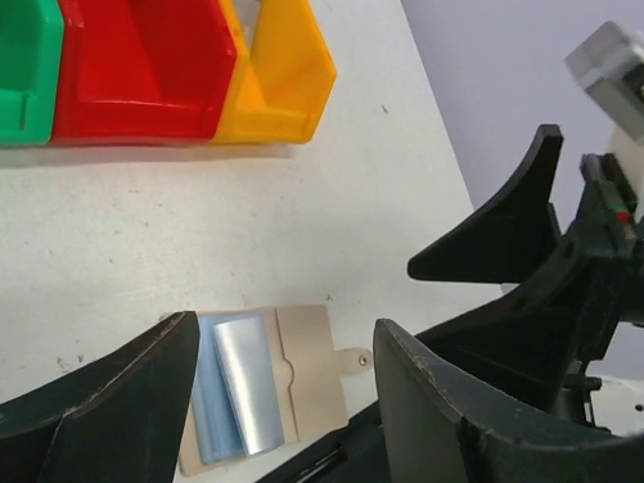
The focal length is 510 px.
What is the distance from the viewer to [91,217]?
1.029 feet

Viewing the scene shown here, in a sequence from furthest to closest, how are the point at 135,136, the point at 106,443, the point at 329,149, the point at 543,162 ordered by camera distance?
the point at 329,149
the point at 135,136
the point at 543,162
the point at 106,443

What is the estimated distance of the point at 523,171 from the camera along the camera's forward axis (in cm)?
28.3

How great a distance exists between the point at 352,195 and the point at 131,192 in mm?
265

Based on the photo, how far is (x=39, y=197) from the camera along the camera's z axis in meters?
0.292

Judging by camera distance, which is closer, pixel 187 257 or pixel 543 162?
pixel 543 162

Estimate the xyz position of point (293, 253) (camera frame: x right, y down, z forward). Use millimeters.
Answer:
(-25, 11, 450)

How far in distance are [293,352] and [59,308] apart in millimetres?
189

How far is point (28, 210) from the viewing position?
0.285 metres

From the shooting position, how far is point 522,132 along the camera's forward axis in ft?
2.587

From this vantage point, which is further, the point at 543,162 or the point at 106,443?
the point at 543,162

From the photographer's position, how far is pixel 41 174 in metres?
0.298

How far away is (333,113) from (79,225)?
341 millimetres

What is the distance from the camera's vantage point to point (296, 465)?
14.94 inches

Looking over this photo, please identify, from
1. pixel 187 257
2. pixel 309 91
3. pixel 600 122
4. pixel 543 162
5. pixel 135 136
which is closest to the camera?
pixel 543 162

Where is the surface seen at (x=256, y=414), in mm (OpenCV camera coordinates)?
(-47, 123, 352)

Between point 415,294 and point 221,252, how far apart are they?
0.915ft

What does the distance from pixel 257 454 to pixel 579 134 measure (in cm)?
65.2

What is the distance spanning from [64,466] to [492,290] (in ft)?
2.490

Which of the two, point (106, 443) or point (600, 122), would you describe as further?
point (600, 122)

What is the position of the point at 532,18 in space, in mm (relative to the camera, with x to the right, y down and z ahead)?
(310, -328, 771)

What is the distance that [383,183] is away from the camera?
2.006 ft

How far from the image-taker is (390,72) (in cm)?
72.3
